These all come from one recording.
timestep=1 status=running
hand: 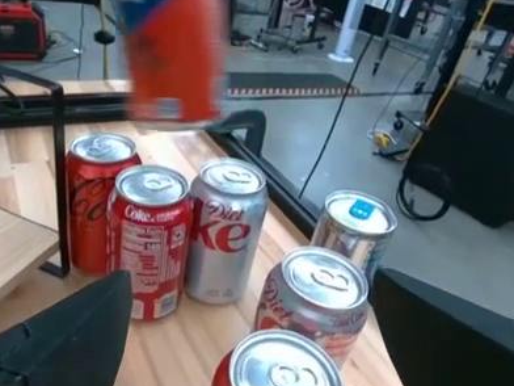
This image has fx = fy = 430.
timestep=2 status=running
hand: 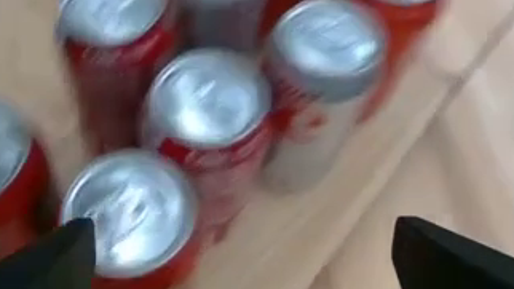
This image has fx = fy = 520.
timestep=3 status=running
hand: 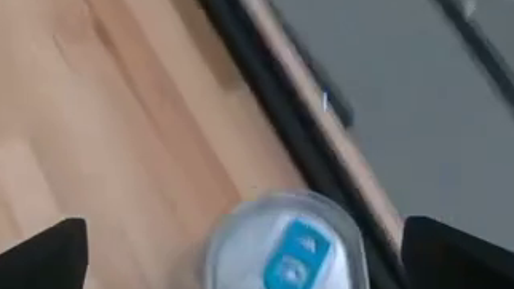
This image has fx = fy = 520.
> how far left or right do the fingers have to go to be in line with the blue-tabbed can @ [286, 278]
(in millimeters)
right: 15
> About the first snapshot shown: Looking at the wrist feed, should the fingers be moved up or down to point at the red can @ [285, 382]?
down
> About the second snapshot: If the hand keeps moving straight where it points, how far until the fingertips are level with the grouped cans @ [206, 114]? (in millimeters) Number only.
136
